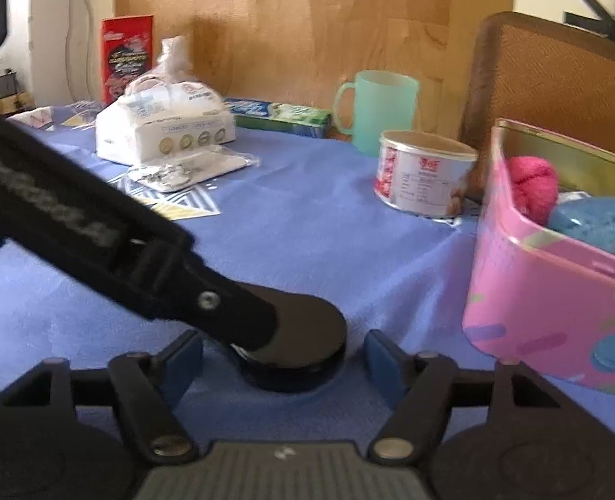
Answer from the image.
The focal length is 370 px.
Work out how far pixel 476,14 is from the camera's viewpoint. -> 40.1 cm.
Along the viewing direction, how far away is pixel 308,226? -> 26.3 cm.
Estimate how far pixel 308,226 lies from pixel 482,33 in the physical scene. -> 38.3 cm.
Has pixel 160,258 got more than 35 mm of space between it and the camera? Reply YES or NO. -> YES.
